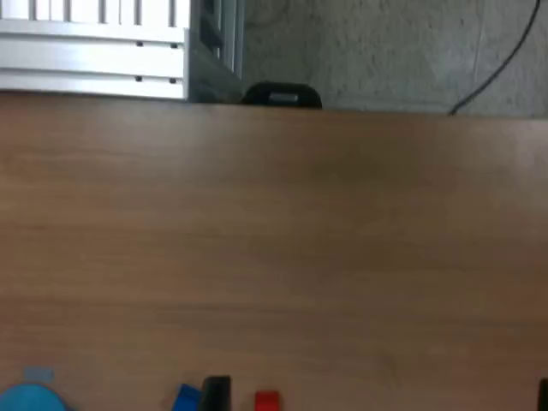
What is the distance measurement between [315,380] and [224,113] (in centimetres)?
30.1

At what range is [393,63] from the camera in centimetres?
128.1

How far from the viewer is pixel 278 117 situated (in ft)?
1.708

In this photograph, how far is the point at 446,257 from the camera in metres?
0.544

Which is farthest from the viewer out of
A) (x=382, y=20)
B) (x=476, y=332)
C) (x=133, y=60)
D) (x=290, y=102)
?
(x=382, y=20)

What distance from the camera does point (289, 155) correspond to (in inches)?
20.75

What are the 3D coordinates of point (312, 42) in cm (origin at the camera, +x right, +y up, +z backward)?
(9.6, 39.8, -126.9)

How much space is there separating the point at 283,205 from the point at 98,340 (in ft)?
0.807

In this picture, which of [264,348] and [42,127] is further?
[264,348]

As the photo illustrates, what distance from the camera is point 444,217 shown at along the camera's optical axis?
0.537 meters

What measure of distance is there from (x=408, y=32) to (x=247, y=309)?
0.954 meters

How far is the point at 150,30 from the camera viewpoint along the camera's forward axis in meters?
0.455

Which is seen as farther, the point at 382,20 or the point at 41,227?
the point at 382,20

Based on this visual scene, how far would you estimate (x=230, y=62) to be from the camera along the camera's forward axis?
1087mm

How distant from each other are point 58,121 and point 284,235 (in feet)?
0.829

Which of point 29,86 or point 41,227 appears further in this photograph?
point 41,227

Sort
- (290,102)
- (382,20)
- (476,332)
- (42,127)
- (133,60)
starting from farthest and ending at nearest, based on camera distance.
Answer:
(382,20) > (290,102) > (476,332) > (42,127) > (133,60)

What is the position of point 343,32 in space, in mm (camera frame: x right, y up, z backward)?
(170, 419, -1266)

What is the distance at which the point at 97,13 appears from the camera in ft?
1.509

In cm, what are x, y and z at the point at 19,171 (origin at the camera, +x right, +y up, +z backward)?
(-25.5, 3.6, -53.2)

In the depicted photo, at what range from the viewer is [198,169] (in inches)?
20.88

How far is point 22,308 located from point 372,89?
97.7cm

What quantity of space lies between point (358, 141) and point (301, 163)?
0.197ft
